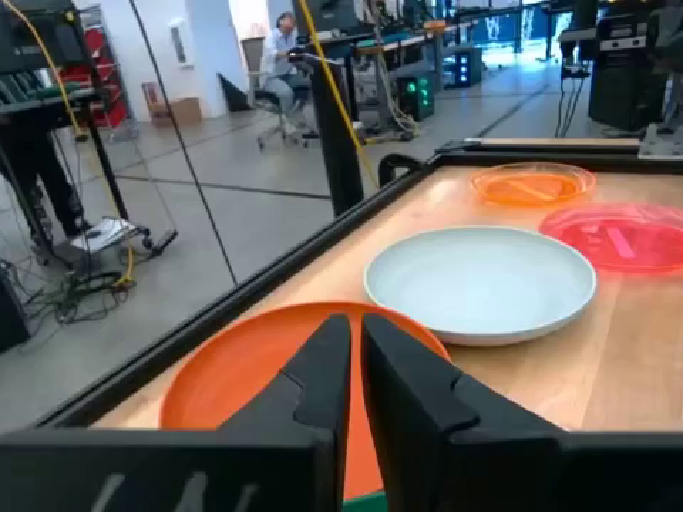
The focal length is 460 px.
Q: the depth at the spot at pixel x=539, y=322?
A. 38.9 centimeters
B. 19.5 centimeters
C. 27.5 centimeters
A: A
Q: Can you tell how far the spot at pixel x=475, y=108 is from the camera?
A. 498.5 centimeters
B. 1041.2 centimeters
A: A
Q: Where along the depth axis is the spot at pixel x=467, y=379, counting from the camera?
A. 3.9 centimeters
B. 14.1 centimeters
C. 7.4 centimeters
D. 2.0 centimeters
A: C
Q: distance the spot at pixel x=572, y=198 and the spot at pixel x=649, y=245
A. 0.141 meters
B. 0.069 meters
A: A
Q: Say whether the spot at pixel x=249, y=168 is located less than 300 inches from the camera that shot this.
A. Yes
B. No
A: A
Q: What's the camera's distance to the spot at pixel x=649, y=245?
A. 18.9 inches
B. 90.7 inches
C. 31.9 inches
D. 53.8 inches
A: A
